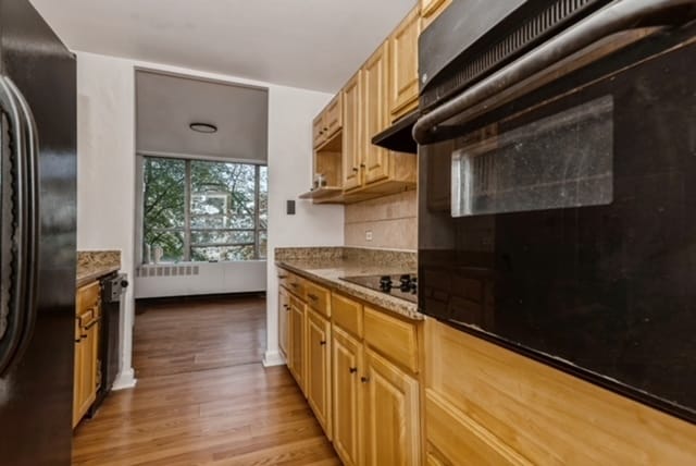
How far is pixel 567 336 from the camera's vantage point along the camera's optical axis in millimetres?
485

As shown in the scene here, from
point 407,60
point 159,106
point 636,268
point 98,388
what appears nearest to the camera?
point 636,268

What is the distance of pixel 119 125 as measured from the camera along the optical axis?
8.26 ft

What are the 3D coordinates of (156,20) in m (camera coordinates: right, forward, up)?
(-1.19, 2.08, 1.32)

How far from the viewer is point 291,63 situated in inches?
102

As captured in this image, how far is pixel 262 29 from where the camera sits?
2168 millimetres

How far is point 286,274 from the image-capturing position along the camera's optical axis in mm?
2541

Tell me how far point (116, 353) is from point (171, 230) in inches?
147

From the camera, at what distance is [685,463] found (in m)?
0.41

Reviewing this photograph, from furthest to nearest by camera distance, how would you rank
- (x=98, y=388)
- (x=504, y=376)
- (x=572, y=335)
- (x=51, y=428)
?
1. (x=98, y=388)
2. (x=51, y=428)
3. (x=504, y=376)
4. (x=572, y=335)

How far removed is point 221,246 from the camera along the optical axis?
5945 millimetres

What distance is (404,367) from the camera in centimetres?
103

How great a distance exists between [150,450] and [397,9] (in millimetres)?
2774

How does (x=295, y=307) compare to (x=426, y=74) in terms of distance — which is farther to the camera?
(x=295, y=307)

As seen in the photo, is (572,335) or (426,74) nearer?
(572,335)

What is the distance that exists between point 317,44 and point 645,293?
96.2 inches

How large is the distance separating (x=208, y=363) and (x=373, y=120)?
7.88 ft

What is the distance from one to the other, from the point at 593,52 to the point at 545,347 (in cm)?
42

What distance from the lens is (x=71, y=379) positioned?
1.15m

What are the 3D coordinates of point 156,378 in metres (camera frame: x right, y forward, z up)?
(-1.46, 2.56, -1.11)

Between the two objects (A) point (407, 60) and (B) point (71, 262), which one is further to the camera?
(A) point (407, 60)

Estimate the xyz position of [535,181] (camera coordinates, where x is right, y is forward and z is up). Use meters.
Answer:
(0.31, 0.55, 0.08)

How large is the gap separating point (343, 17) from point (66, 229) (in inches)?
73.2
